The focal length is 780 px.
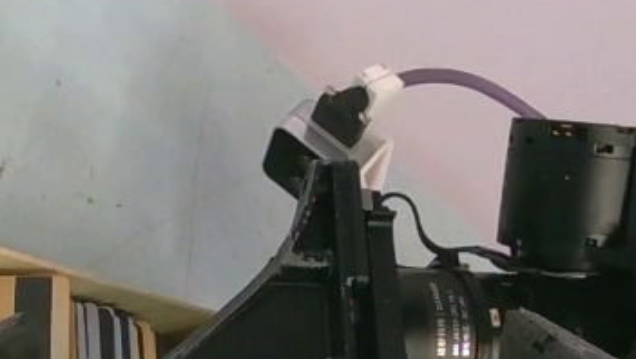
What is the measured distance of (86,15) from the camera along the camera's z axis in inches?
17.83

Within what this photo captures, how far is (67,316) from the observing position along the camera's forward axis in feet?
0.874

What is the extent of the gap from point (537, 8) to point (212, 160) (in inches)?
11.29

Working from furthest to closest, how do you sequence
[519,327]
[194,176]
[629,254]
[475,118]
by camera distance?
[475,118], [194,176], [629,254], [519,327]

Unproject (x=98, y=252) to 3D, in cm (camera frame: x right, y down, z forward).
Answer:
(-10.5, 3.5, 36.6)

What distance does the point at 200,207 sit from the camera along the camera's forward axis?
447 millimetres

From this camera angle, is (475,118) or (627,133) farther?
(475,118)

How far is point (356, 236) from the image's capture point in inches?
10.48

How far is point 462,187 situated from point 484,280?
18.18 inches

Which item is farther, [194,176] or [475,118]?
[475,118]

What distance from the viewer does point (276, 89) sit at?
593 millimetres

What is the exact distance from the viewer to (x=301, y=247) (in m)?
0.267

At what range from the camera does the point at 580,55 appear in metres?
0.639

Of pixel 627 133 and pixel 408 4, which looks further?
pixel 408 4

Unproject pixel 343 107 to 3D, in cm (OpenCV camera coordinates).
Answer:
(1.0, -3.0, 33.9)

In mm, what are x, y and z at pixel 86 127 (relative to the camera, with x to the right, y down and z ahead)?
(-122, -27, 405)

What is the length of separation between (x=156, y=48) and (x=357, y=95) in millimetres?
199

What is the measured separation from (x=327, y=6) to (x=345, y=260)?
0.371 meters

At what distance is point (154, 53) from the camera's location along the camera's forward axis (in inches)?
19.30

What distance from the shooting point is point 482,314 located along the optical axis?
0.895 feet

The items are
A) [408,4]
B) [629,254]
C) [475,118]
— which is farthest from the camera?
[475,118]

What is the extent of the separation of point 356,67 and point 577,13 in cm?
17.2

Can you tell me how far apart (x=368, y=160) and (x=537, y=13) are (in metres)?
0.335
